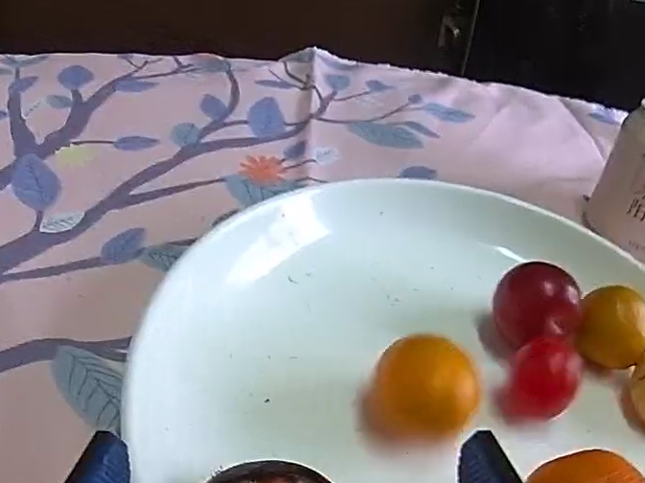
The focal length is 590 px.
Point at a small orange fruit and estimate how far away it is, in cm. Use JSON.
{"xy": [425, 386], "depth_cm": 19.3}
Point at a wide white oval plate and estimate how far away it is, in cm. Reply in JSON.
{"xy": [291, 294], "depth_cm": 24.1}
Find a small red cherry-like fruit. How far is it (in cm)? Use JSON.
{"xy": [540, 377], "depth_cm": 20.5}
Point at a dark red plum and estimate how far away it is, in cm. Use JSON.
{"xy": [536, 303], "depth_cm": 22.3}
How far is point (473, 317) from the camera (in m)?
0.26
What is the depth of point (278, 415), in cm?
20.3
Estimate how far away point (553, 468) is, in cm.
15.5
